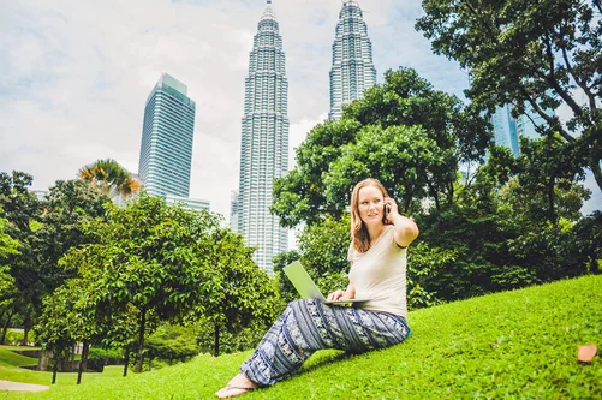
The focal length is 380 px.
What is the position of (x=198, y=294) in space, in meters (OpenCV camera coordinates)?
(-2.26, 2.09, 8.42)

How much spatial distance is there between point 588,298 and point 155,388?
5.56 metres

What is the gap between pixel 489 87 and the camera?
490 inches

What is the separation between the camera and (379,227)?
13.0 feet

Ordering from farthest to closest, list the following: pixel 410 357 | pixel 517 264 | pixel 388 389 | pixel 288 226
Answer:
pixel 288 226 > pixel 517 264 > pixel 410 357 > pixel 388 389

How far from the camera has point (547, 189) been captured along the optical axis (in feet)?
46.0

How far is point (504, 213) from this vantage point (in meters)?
15.6

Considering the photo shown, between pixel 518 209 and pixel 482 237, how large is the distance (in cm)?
420

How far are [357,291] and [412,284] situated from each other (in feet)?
31.3

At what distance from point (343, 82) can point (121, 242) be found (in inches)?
1840

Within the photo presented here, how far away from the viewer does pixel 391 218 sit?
3862 millimetres

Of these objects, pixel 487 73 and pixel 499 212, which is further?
pixel 499 212

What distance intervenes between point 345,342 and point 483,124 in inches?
560

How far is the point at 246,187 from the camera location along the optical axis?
67.7 m

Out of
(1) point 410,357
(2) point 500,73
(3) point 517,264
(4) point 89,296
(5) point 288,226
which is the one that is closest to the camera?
(1) point 410,357

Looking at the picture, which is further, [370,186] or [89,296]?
[89,296]

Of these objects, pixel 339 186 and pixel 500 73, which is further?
pixel 339 186

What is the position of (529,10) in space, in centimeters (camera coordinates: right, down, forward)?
(639, -533, 1102)

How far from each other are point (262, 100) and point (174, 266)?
235 ft

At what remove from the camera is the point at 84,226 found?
9.79 meters

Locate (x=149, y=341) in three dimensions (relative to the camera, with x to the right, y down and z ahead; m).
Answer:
(-9.89, 9.24, 24.73)

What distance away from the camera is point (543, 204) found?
16.4 m

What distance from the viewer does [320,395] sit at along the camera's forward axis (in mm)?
3324
